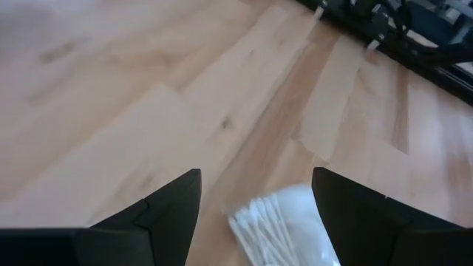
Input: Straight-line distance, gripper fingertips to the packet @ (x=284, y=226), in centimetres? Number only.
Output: 7.2
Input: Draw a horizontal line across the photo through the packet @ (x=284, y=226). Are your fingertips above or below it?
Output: above
